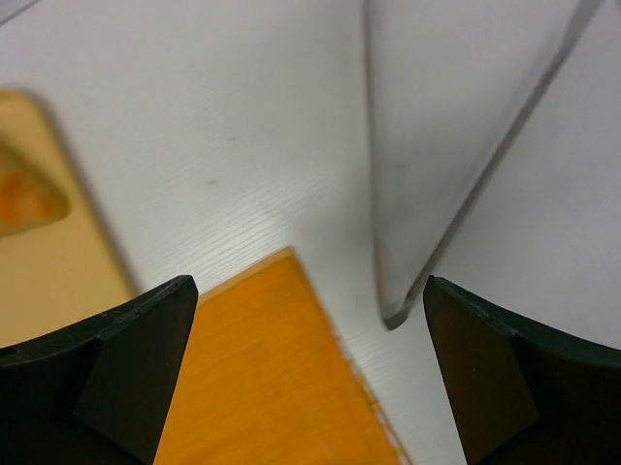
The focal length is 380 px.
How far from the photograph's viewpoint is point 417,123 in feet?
0.887

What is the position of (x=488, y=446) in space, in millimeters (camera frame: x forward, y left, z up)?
(94, -45, -53)

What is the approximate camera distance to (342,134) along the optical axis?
27.5 cm

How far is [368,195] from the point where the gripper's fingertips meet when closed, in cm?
14.3

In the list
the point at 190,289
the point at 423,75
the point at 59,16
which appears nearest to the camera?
the point at 190,289

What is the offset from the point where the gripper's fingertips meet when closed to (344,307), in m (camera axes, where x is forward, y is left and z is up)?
(0.135, -0.028, -0.036)

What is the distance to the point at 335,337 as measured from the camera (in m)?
0.283

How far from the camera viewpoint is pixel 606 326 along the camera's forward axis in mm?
268

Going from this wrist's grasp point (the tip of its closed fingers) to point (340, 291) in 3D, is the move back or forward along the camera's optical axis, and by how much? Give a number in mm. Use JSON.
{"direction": "forward", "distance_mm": 134}

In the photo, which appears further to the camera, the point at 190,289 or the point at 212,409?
the point at 212,409

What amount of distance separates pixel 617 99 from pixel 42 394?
0.344 metres

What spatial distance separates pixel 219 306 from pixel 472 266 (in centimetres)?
18.8

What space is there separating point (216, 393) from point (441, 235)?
0.208 metres

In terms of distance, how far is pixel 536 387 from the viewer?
7.3 cm

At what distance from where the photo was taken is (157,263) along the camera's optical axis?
294mm

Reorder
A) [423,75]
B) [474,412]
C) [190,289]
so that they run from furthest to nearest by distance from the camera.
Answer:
[423,75]
[190,289]
[474,412]

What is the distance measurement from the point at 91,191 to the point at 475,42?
304mm

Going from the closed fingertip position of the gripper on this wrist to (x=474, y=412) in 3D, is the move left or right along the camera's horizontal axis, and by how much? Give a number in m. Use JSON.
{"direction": "right", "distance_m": 0.045}

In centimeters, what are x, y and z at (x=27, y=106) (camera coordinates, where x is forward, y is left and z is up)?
(29.0, 21.5, 9.6)

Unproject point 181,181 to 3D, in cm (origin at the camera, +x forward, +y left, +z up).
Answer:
(28.8, 9.5, 3.7)

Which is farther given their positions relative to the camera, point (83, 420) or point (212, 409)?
point (212, 409)

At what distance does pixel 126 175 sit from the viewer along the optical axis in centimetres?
29.2

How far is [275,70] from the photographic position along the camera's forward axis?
0.277 metres

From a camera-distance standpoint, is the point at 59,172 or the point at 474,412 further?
the point at 59,172

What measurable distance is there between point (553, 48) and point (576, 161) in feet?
0.259

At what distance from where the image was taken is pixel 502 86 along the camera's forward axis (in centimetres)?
26.4

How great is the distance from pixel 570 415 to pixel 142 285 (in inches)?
11.43
